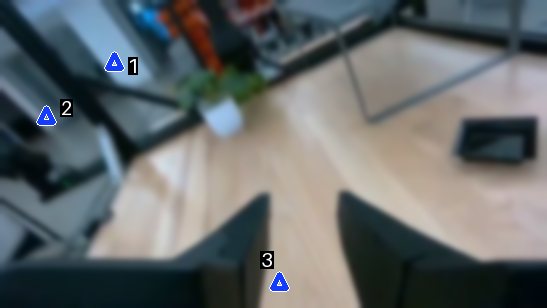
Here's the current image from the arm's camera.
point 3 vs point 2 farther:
point 2
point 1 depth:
450.8cm
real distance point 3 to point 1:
527.5cm
